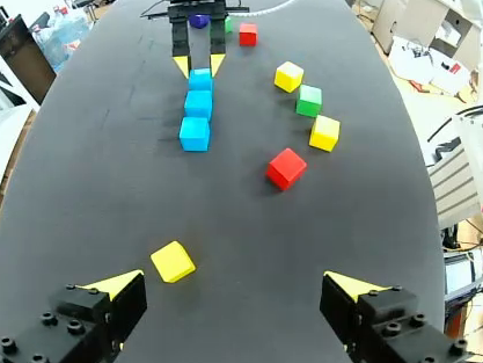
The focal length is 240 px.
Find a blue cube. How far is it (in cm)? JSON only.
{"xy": [194, 129], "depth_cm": 28.1}
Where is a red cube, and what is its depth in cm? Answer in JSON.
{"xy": [286, 166], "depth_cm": 25.9}
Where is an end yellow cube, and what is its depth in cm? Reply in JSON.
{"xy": [288, 75], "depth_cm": 31.4}
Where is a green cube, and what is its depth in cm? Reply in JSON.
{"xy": [309, 96], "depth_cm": 29.8}
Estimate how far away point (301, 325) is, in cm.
21.8
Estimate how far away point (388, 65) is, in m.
1.498
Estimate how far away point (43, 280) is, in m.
0.233
